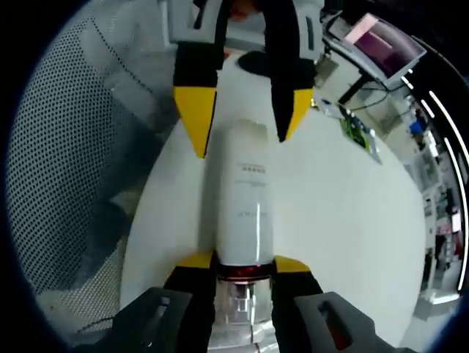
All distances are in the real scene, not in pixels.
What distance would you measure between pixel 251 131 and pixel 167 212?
0.327 feet

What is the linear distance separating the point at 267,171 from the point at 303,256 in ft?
0.330

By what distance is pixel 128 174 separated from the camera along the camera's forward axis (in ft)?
0.401

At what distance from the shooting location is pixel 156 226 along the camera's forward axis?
0.380ft

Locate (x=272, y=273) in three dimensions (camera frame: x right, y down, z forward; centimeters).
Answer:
(1.9, 5.8, 8.8)

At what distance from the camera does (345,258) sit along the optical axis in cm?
15.8

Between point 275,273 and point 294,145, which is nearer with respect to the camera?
point 275,273

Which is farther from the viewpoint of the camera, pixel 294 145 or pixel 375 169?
pixel 375 169

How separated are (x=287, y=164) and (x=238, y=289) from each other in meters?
0.142

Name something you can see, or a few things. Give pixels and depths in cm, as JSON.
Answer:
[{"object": "bottle", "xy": [245, 198], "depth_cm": 10.4}]

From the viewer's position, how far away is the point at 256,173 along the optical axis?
0.112m

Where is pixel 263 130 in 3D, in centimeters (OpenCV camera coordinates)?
(1.7, -4.7, 13.1)

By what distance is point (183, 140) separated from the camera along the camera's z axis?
0.496ft

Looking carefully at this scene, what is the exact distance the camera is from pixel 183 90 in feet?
0.213

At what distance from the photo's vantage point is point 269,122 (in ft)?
0.637

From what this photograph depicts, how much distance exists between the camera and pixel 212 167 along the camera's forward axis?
150 millimetres

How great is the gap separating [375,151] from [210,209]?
401 mm

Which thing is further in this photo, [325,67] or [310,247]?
[325,67]
